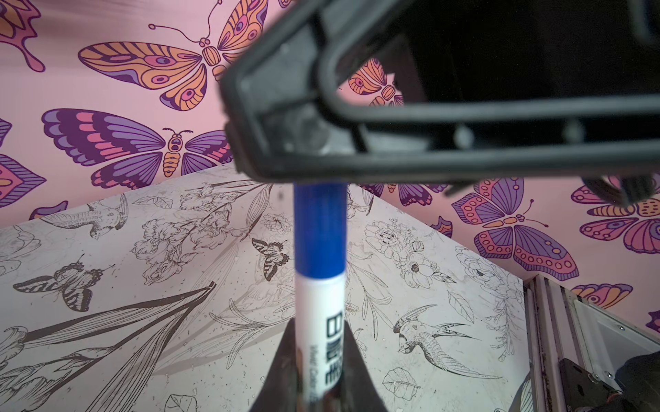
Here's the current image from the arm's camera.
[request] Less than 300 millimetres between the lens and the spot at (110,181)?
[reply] no
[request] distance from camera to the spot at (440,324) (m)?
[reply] about 0.375 metres
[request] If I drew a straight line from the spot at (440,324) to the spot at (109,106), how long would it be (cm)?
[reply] about 64.4 centimetres
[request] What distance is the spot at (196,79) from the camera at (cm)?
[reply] about 47.7 centimetres
